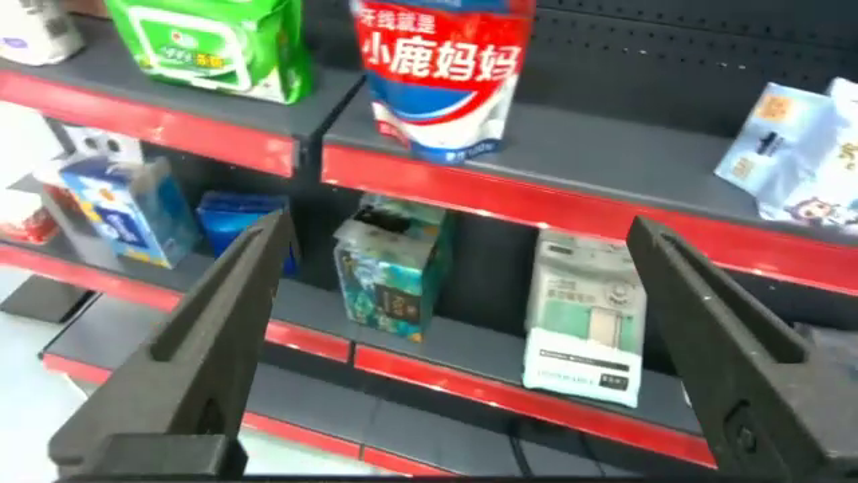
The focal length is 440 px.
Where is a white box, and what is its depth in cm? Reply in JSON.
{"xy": [583, 315], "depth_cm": 69.5}
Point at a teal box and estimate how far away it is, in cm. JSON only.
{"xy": [389, 262], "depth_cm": 61.3}
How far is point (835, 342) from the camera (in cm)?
74.5
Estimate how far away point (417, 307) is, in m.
0.666
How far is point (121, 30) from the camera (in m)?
0.474
